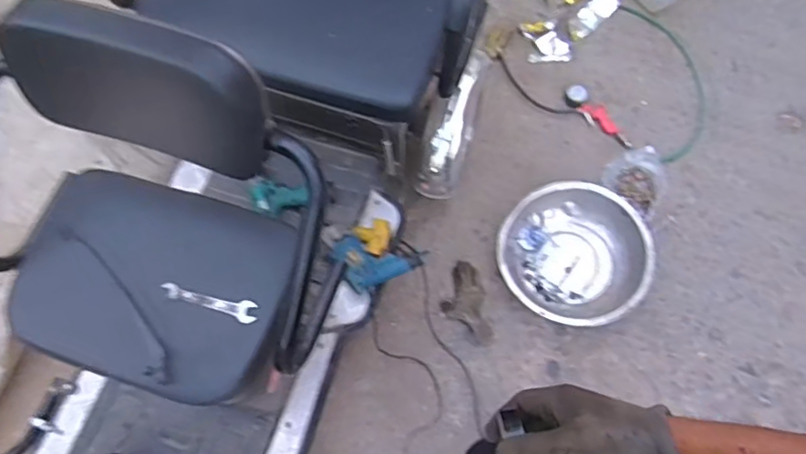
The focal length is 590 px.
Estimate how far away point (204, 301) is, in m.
0.934
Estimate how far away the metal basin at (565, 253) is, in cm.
150.1
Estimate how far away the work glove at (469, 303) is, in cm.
149.8
